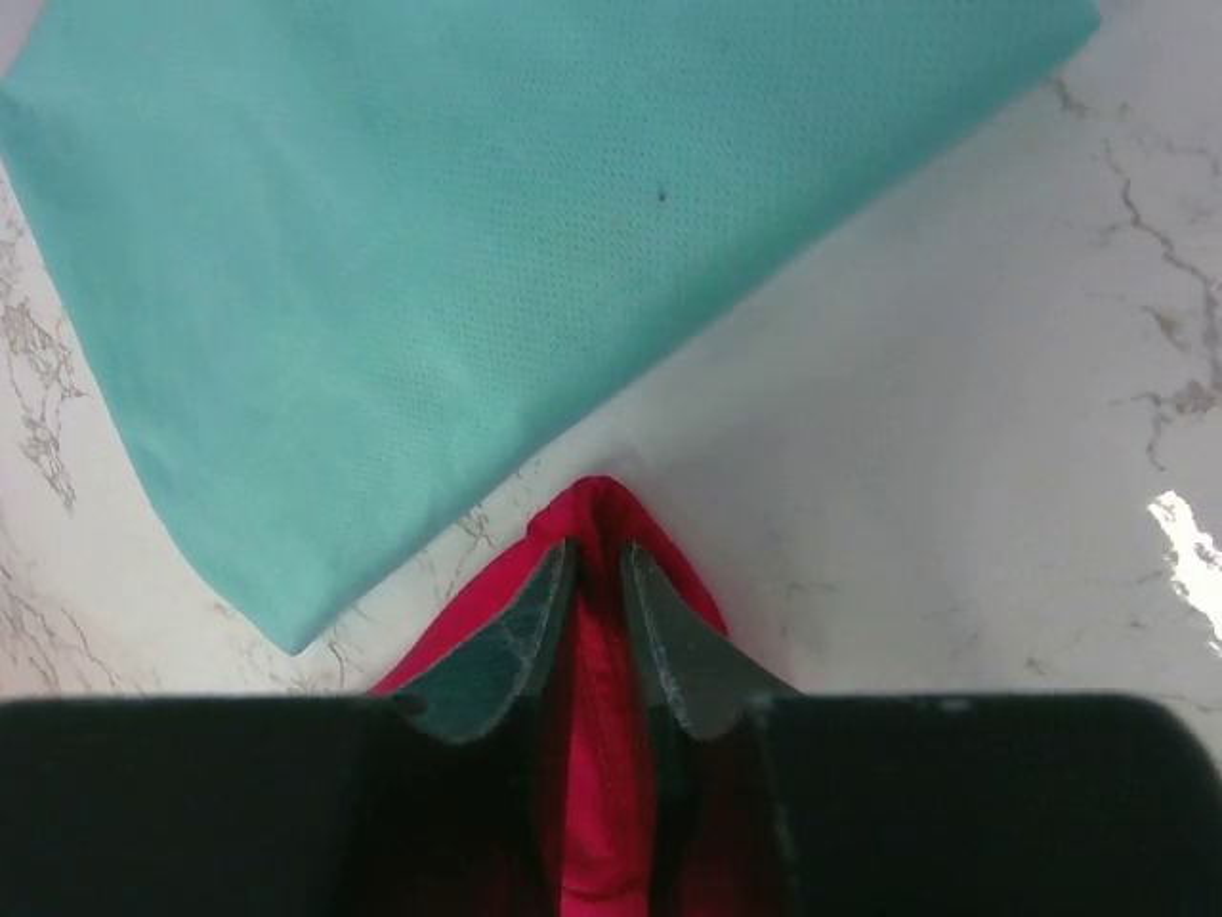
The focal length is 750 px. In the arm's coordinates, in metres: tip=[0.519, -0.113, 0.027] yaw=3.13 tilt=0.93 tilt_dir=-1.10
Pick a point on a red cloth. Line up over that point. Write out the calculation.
Red cloth: pixel (596, 768)
Spot straight below the gripper: (597, 564)
Error right in the image ~ -0.001 m
Error up in the image ~ -0.042 m
Image right, in the arm's axes = (cos(yaw), sin(yaw)) = (cos(3.13), sin(3.13)) = (-1.000, 0.012)
Image up, in the arm's axes = (-sin(yaw), cos(yaw)) = (-0.012, -1.000)
Move = error right * image right + error up * image up = -0.001 * (-1.000, 0.012) + (-0.042) * (-0.012, -1.000) = (0.002, 0.042) m
Goal = tip + move = (0.519, -0.113) + (0.002, 0.042) = (0.521, -0.071) m
Length of the move = sqrt(0.002**2 + 0.042**2) = 0.042 m
Lined up before moving (within 0.02 m)? 0.042 >= 0.02, so no
